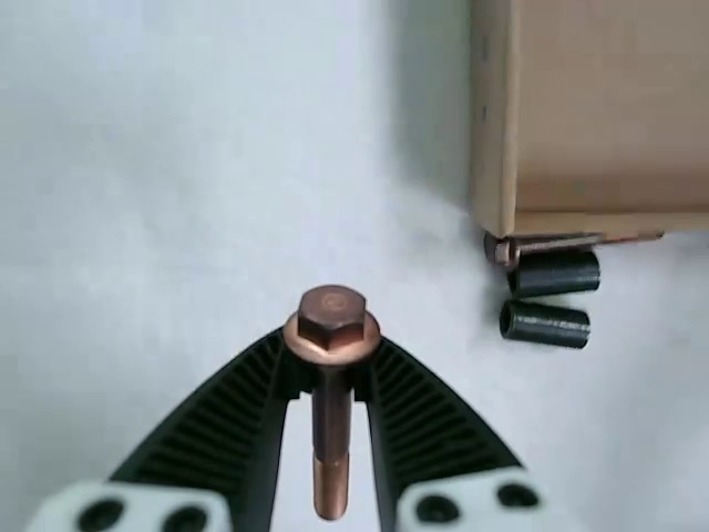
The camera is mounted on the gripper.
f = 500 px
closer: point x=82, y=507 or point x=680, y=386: Point x=82, y=507.
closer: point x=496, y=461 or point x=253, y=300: Point x=496, y=461.
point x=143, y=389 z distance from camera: 9 inches.
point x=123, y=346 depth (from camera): 9 inches.
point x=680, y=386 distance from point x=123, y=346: 10 inches.
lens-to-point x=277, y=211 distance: 9 inches.
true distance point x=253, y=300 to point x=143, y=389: 3 inches.
